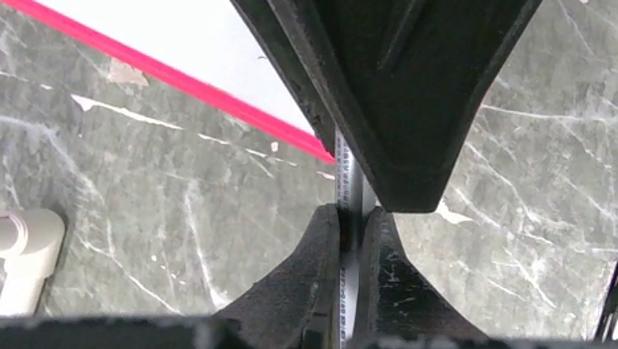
Ranking pixel 183,259 and pixel 273,78 by depth, the farther comes out as pixel 183,259.
As far as I can tell, pixel 80,65 is 48.1 cm from the camera.
Looking at pixel 224,197 and pixel 593,54, the camera sits closer to pixel 593,54.
The straight-line distance between pixel 273,78 and pixel 443,267 is 20.7 cm.
In this image, the depth of pixel 443,267 is roughly 39.5 cm.
Pixel 69,209 has a depth from the camera of 48.1 cm.
